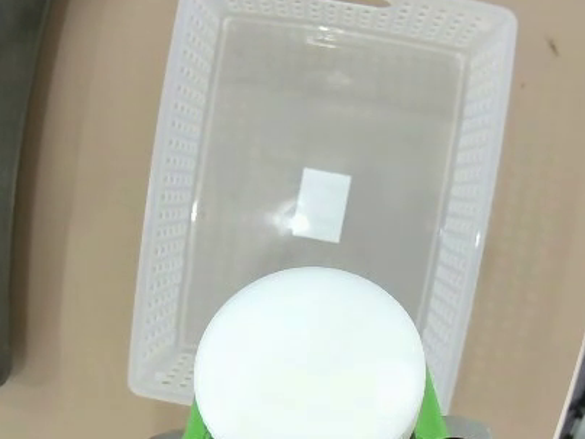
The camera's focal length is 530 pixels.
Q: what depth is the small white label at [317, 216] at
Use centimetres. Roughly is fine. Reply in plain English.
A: Along the camera's viewing axis, the small white label at [317, 216] is 39 cm out.
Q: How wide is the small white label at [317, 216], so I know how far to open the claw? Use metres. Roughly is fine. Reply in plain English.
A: The physical width of the small white label at [317, 216] comes out to 0.04 m.
